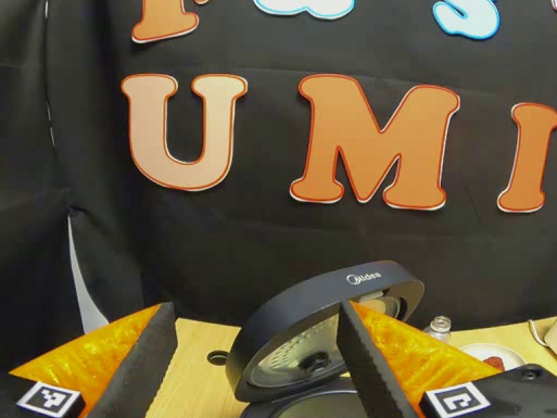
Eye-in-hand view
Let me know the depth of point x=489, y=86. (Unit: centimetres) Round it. It's roughly 65 cm from the lens.
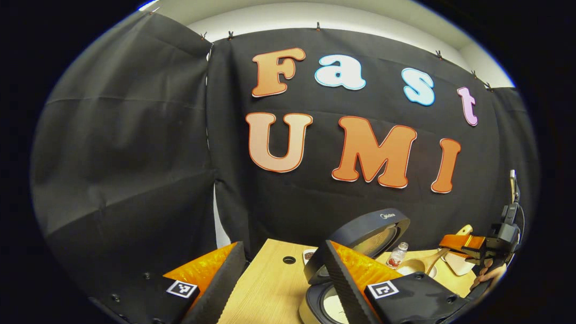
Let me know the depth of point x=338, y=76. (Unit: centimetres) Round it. It's roughly 67 cm from the lens.
